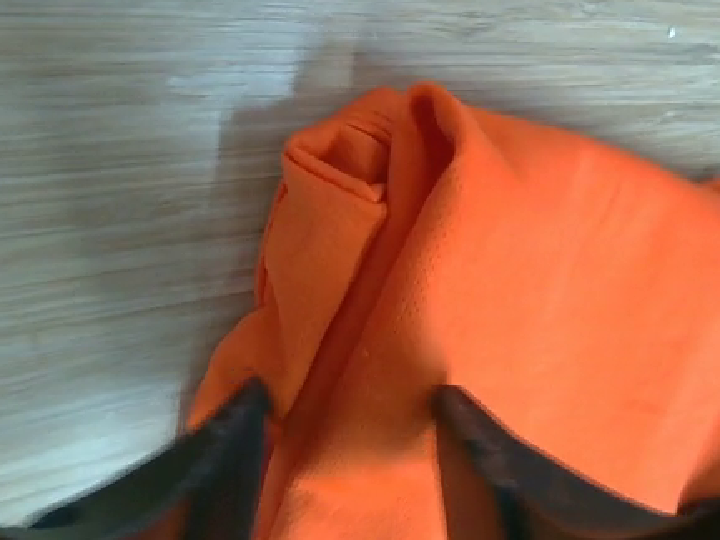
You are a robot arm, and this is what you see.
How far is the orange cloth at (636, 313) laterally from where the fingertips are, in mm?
right 82 mm
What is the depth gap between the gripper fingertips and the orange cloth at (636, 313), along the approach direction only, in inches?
1.5 in
